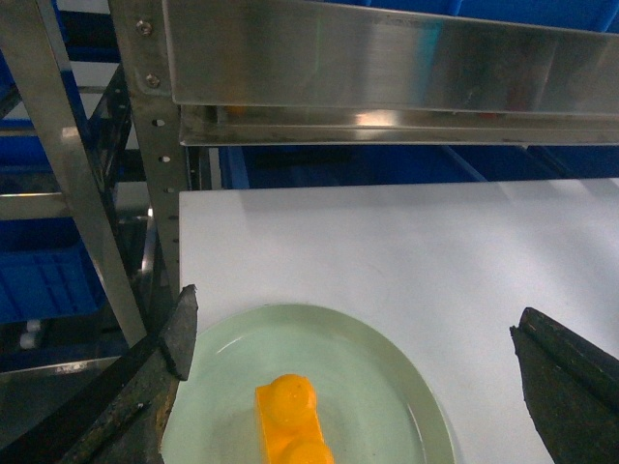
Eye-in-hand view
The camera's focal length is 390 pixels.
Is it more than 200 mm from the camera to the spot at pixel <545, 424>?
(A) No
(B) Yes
(A)
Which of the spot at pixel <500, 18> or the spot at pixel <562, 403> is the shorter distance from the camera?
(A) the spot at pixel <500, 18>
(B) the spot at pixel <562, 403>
(B)
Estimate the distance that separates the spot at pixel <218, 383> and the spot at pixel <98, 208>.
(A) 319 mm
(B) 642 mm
(A)
